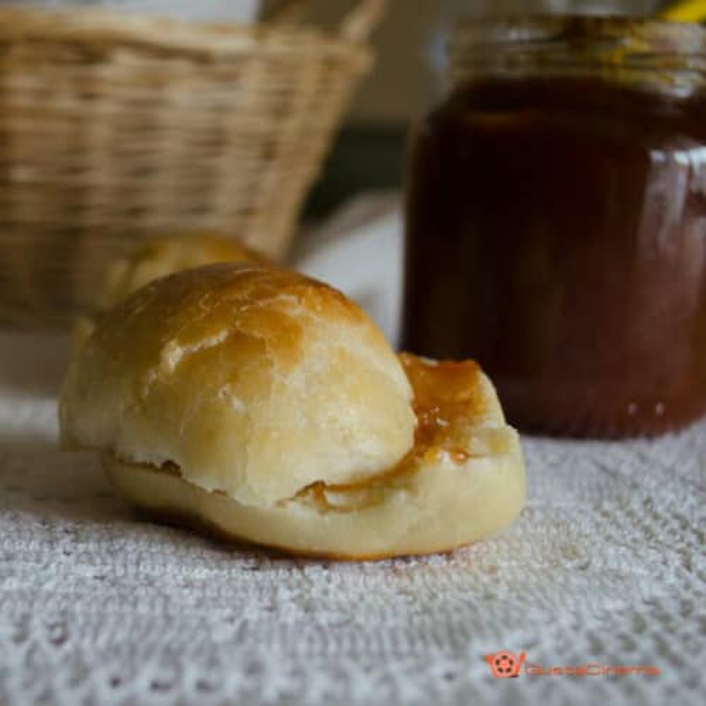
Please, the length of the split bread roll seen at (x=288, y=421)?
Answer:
9.5cm
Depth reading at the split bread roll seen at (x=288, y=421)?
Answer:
32.8cm
